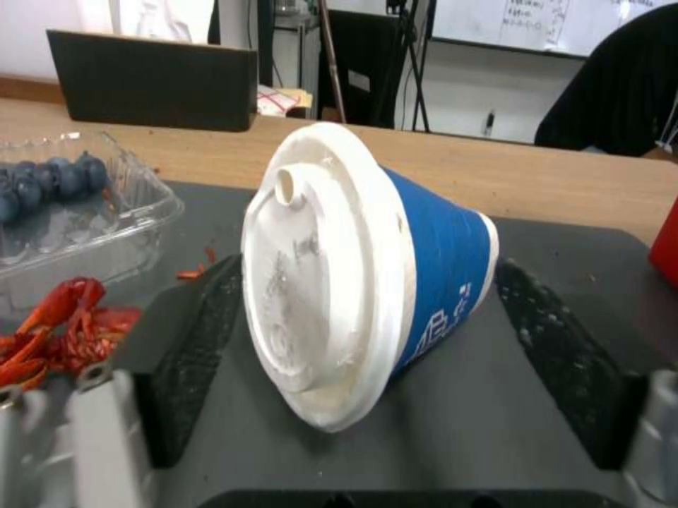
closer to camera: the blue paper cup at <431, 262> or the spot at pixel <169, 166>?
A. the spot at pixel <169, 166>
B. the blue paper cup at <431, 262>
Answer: B. the blue paper cup at <431, 262>
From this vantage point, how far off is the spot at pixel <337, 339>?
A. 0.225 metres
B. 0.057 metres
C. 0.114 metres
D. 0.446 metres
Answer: C. 0.114 metres
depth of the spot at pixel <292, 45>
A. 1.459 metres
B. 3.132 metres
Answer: A. 1.459 metres
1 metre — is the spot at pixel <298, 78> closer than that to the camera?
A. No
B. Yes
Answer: A. No
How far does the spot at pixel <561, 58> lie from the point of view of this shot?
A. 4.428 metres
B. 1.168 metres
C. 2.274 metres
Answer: C. 2.274 metres
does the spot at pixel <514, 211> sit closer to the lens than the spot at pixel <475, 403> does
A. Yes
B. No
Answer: B. No
